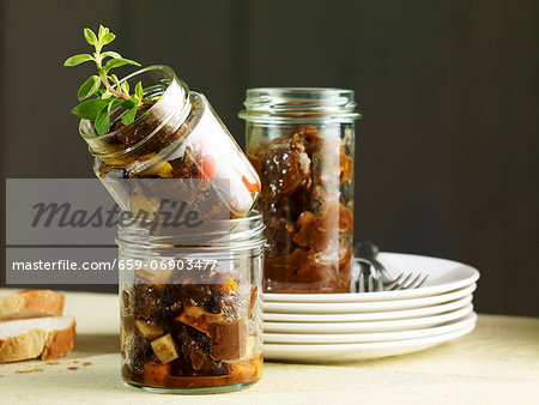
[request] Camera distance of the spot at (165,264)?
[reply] Depth: 76.0cm.
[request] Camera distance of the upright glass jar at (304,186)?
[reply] Depth: 84.3cm.
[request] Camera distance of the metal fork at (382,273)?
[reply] Depth: 93.6cm.
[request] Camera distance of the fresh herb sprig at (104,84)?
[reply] Depth: 75.7cm.
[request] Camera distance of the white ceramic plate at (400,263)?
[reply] Depth: 97.4cm.
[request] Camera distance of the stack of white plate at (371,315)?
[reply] Depth: 82.8cm.
